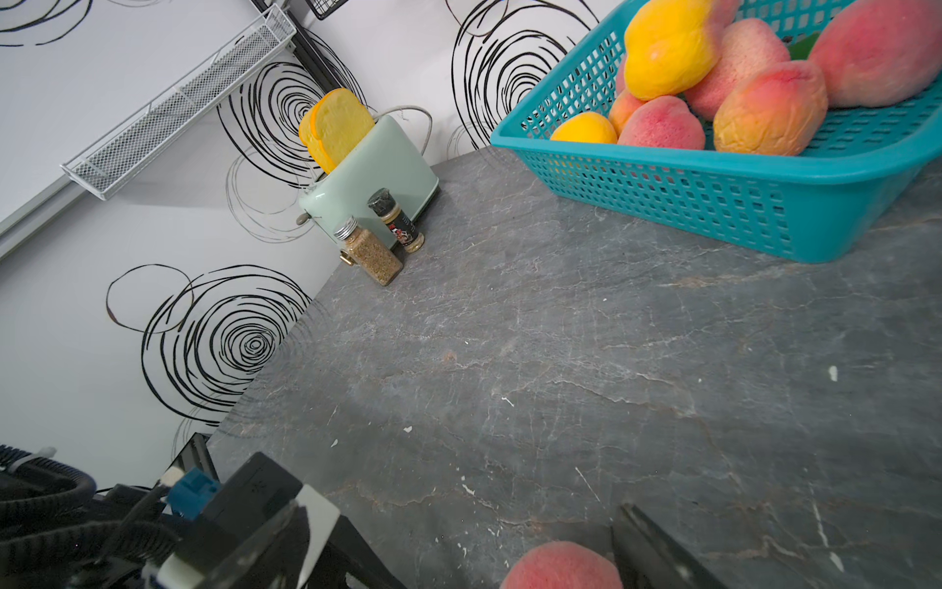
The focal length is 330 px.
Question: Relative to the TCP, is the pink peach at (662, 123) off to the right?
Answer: Yes.

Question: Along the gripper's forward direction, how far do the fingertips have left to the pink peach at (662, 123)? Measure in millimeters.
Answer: The pink peach at (662, 123) is 253 millimeters ahead.

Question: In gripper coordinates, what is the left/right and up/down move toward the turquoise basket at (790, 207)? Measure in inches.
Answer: The alignment correction needed for the turquoise basket at (790, 207) in gripper coordinates is 7.3 inches to the right and 1.8 inches up.

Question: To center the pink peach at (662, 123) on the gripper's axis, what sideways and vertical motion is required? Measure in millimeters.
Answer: The alignment correction needed for the pink peach at (662, 123) in the gripper's frame is 172 millimeters to the right and 83 millimeters up.

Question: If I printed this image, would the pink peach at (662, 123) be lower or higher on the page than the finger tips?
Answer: In the image, the pink peach at (662, 123) appears higher than the finger tips.

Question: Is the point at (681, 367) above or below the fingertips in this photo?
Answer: The point at (681, 367) appears above the fingertips in the photo.

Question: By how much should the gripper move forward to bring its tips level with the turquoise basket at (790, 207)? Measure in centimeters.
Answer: Looks like 12.6 centimeters.

